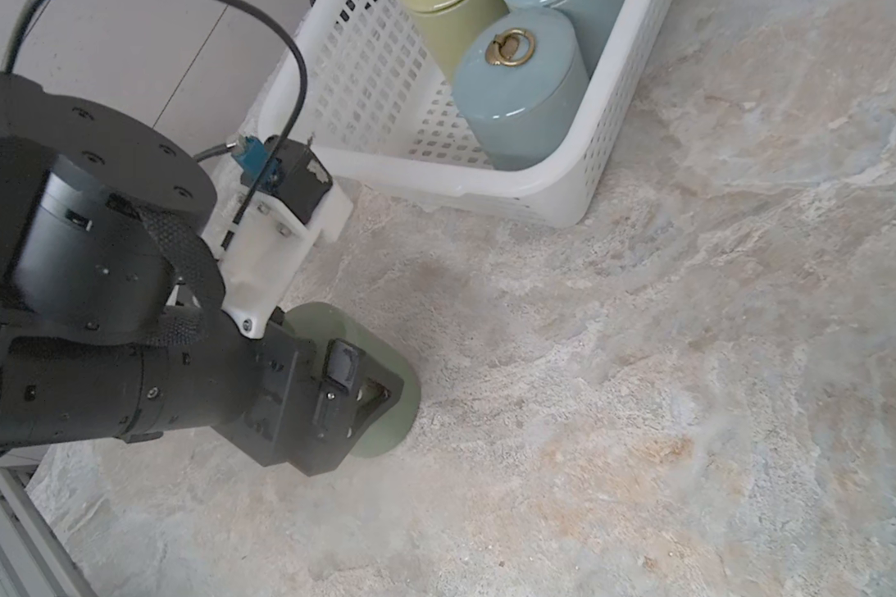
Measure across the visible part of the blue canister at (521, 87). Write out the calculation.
Real span ≈ 7.6 cm
Edges: (467, 122), (578, 53)
Span in pixels = √((578 - 467)² + (122 - 53)²) = 131 px
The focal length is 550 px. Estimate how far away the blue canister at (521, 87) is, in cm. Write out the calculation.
Depth = focal length · real span / span in pixels = 550 · 7.6 / 131 = 31.9 cm
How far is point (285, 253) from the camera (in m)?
0.278
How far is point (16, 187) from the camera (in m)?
0.181
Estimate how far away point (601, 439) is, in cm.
33.9
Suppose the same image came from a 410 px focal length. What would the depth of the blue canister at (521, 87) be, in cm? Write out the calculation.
Depth = focal length · real span / span in pixels = 410 · 7.6 / 131 = 23.8 cm
